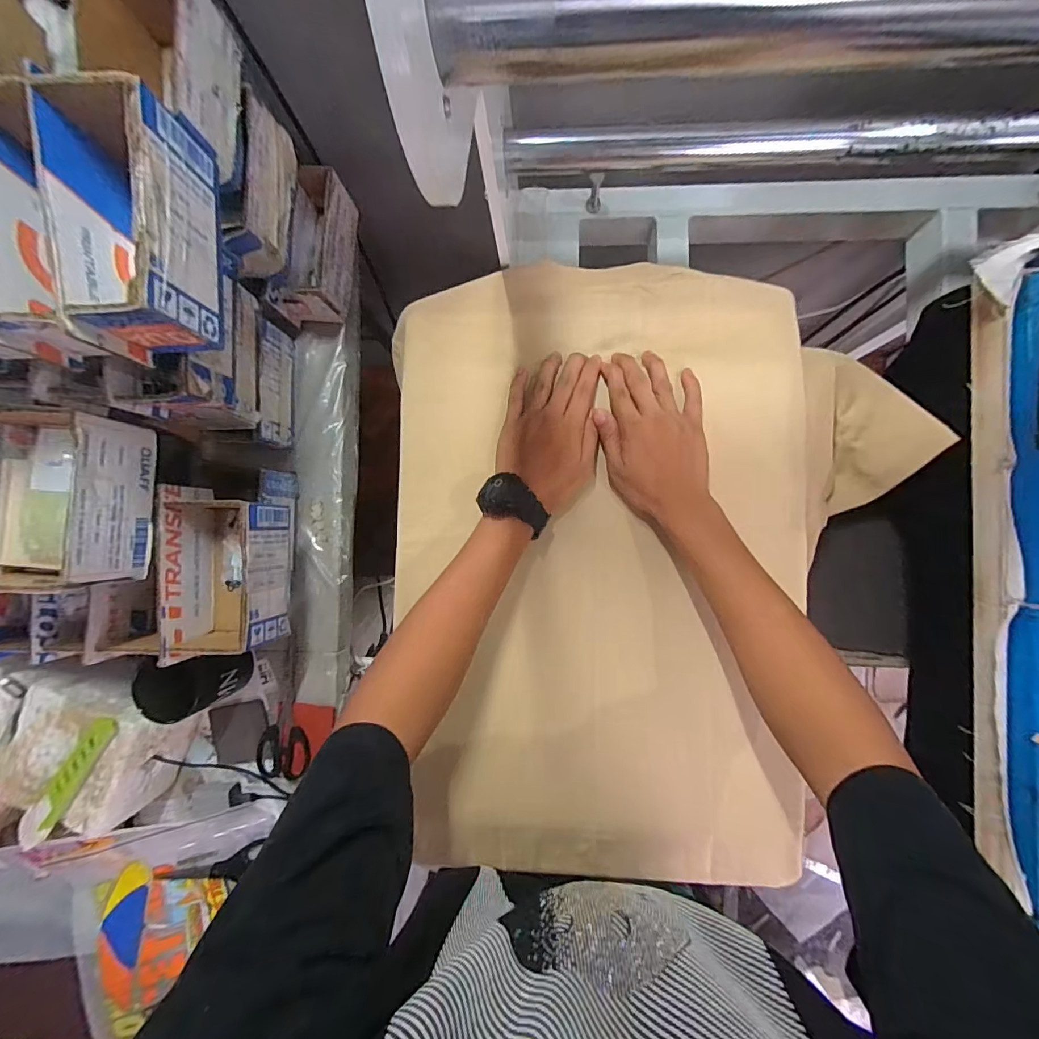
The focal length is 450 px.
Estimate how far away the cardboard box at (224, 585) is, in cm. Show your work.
Opposite edges: (167, 485), (167, 663)
True size ~ 19.7 cm
Size in the image = 663 - 485 = 178 px
Depth = focal length * true size / size in the image = 450 * 19.7 / 178 = 49.8 cm
